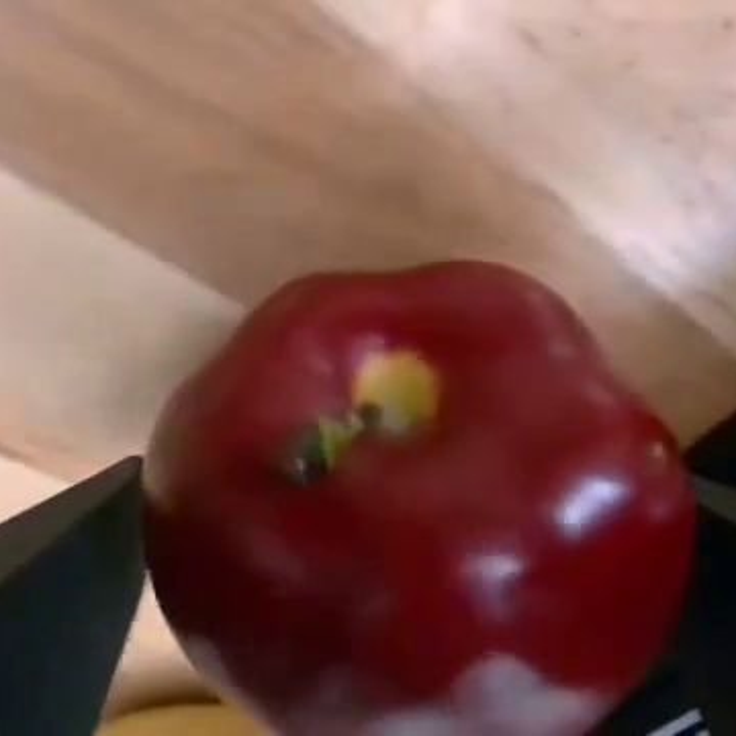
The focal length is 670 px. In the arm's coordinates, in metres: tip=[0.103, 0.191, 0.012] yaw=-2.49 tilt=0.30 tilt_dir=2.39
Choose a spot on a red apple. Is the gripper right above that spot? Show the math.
Red apple: at (426, 491)
Where the gripper would land: (382, 402)
Offset right in the picture ≈ -0.002 m
Offset up in the picture ≈ 0.027 m, after correcting for the viewing angle (in raw pixels, the point is below the landing spot)
Picture right, in the arm's axes = (cos(yaw), sin(yaw)) = (cos(-2.49), sin(-2.49)) = (-0.795, -0.606)
Picture up, in the arm's axes = (-sin(yaw), cos(yaw)) = (0.606, -0.795)
Move = offset right × picture right + offset up × picture up = -0.002 × (-0.795, -0.606) + 0.027 × (0.606, -0.795) = (0.018, -0.020) m
Goal = tip + move = (0.103, 0.191) + (0.018, -0.020) = (0.121, 0.171) m
Distance to move = √(0.018² + (-0.020)²) = 0.027 m
Lined up (within 0.02 m)? 0.027 ≥ 0.02, so no
